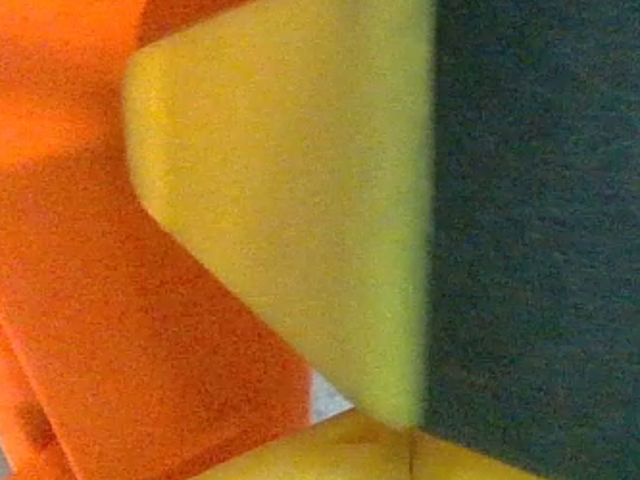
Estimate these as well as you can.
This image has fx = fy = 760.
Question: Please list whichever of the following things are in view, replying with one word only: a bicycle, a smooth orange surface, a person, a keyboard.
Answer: Surface

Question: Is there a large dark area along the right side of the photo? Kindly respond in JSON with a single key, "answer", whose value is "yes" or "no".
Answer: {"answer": "yes"}

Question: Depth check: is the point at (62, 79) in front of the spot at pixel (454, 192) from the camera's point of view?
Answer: Nope

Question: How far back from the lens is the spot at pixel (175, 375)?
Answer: 9.0 cm

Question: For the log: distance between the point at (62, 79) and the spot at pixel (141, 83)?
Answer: 0.9 cm

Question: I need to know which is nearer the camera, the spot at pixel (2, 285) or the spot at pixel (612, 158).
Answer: The spot at pixel (612, 158)

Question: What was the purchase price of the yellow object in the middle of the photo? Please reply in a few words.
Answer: The photo cannot show that.

